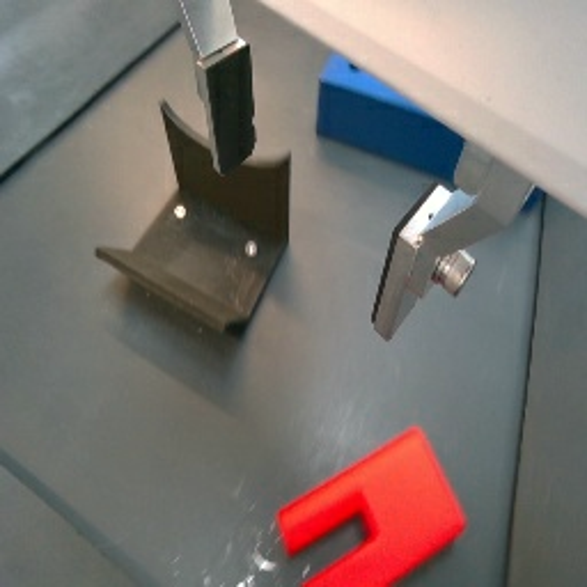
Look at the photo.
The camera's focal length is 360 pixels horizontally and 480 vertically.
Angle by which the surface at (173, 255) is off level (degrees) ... 1°
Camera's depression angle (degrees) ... 54°
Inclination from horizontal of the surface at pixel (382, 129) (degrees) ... 89°
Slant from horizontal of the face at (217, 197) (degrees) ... 88°
